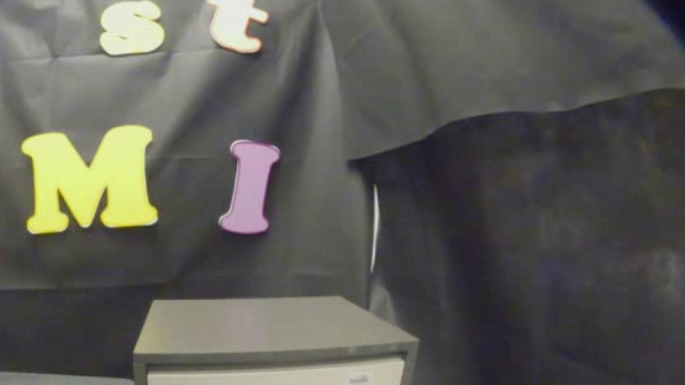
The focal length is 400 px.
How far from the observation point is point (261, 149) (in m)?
0.902

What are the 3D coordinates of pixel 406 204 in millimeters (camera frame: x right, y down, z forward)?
(160, 26, 978)

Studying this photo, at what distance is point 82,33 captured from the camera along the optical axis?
73.3cm

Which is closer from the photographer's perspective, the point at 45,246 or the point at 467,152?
the point at 45,246

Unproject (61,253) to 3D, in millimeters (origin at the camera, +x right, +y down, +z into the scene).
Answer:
(-573, 127, 660)

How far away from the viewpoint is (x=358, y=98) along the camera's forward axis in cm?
106.3

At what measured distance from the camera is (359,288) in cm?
93.3

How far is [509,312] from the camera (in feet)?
2.445

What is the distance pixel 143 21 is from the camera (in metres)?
0.808

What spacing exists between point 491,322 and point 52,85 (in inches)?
43.58

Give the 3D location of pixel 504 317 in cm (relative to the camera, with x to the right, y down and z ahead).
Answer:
(36.4, 25.6, 75.1)

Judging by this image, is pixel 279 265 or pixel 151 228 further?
pixel 279 265

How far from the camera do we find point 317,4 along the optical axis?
1105 mm

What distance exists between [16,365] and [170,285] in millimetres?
439

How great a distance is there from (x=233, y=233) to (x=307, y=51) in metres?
0.592

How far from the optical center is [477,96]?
0.817m

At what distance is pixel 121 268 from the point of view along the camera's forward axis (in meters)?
0.716

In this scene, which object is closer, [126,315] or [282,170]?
[126,315]

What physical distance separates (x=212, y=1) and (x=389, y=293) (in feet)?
3.160

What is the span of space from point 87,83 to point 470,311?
1.010m

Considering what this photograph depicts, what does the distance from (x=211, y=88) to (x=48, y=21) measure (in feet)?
1.495
